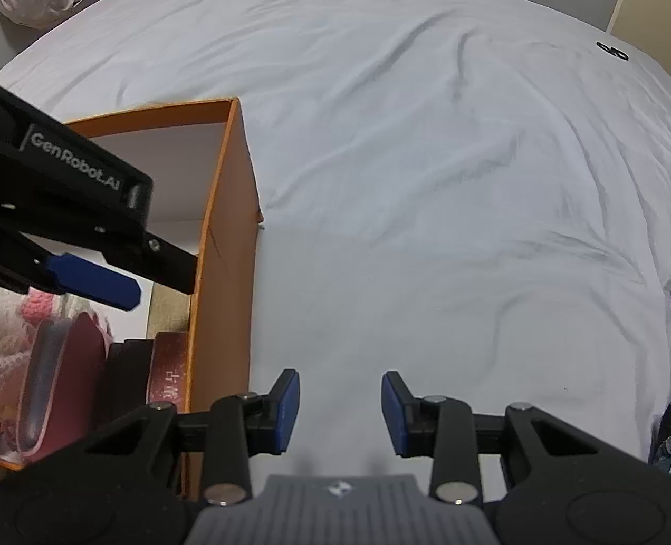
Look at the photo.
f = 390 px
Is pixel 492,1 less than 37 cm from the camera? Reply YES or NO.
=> NO
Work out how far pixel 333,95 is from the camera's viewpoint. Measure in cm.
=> around 40.3 cm
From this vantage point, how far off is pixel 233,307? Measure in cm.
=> around 20.9 cm
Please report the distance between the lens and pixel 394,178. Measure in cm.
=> around 33.8 cm
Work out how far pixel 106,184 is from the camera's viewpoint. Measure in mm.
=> around 105 mm
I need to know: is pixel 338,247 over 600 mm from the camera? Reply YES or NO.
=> NO
